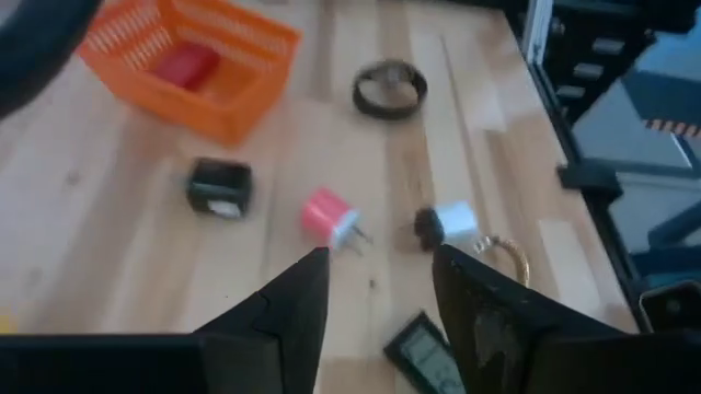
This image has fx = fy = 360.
Q: If a detector's box slid from the pink plug at (328, 217) onto the white plug at (449, 223) by mistake, did it slide left or right?
A: right
Q: Facing the camera, which way do I nudge the black block at (219, 187) so it gets nearer the white plug at (449, 223), my right or left?
A: left
Q: If the frame were rotated by two half-turns, where would the black block at (219, 187) sit relative to the pink plug at (328, 217), right or left?
A: left
